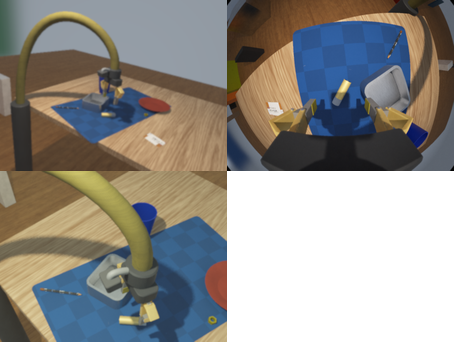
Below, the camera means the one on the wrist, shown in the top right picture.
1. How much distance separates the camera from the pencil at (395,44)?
20.0 centimetres
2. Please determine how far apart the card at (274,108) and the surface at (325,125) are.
20.1 centimetres
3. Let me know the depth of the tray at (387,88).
23.1 centimetres
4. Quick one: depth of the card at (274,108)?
24.5 centimetres
